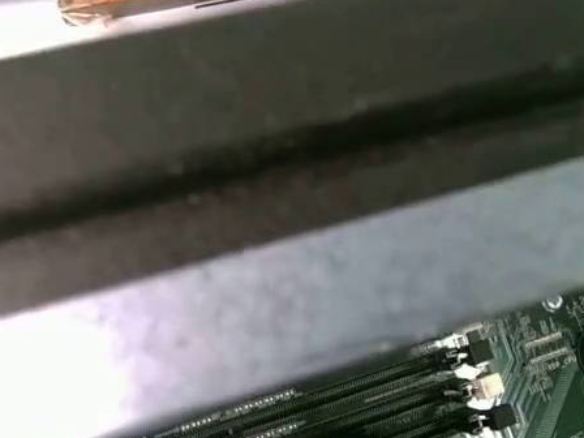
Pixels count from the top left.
**Question:** In this photo, does pixel (274, 423) lie less than 10 inches from the point the shot was taken from?
**Answer:** Yep.

**Question:** Pixel (274, 423) from pixel (555, 340), distance, in inches? A rough figure will do.
**Answer:** 4 inches.

**Question:** Estimate how far from the lens pixel (494, 404) is. In inches, please. A rough figure will do.
**Answer:** 6 inches.

**Question:** What is the depth value of pixel (510, 391), in inches? A rough figure will do.
**Answer:** 7 inches.

